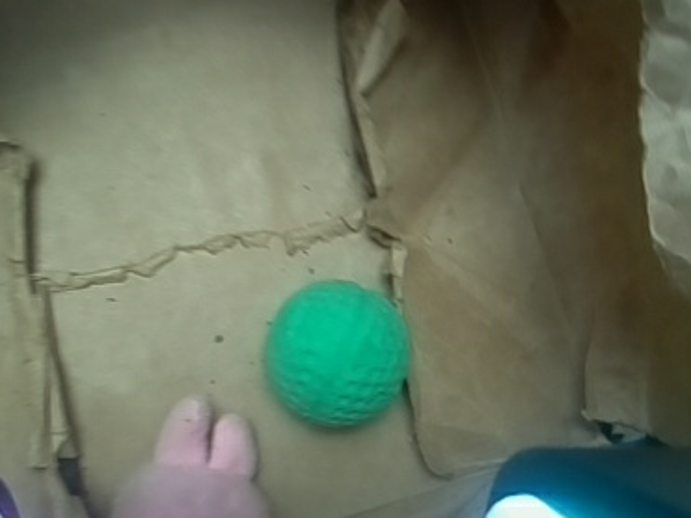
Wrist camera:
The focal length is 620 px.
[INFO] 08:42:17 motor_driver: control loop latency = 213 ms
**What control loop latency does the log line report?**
213 ms

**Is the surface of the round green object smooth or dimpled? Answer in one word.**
Dimpled

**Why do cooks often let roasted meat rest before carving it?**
Resting helps the meat hold on to its juices, so less runs out when it's cut.

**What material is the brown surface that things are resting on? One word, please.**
Cardboard

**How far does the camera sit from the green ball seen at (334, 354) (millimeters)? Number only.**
157

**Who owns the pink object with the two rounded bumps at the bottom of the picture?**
I can't tell from the photo who owns it.

